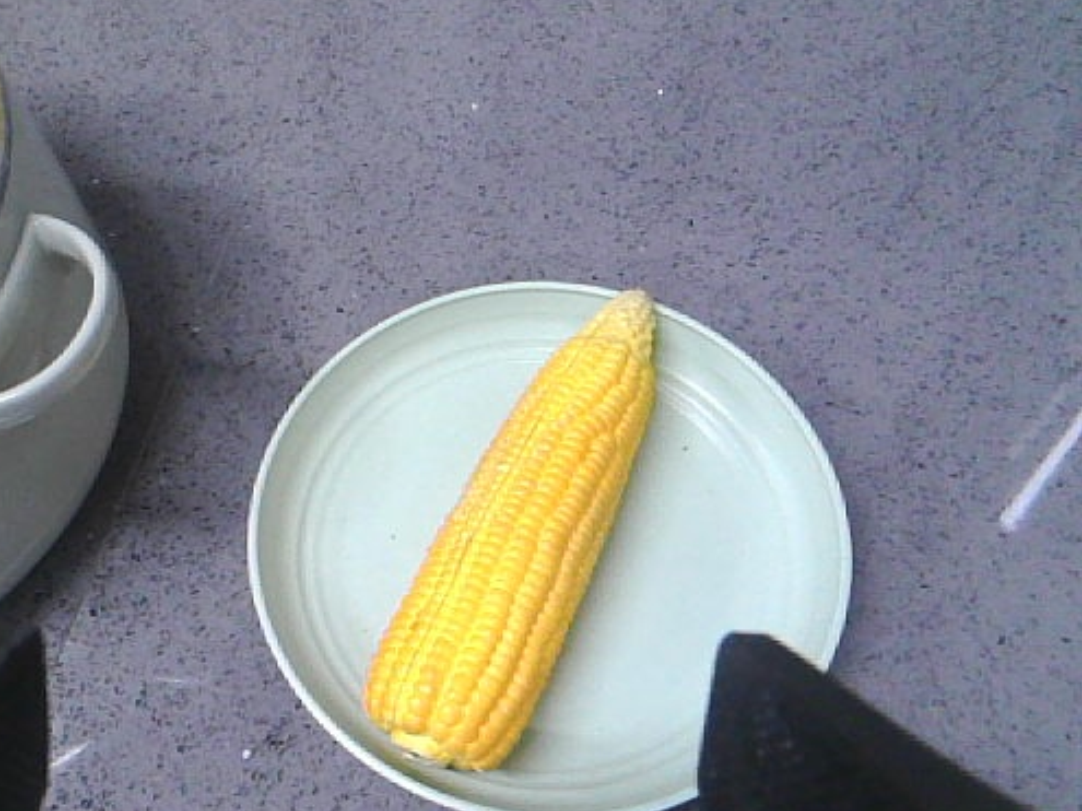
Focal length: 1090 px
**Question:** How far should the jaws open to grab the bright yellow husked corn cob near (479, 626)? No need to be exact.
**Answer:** Best guess: 5 cm.

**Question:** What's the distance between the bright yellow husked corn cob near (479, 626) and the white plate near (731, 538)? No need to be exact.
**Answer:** I'd say 10 cm.

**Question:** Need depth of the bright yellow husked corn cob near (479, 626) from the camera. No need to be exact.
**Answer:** Roughly 33 cm.

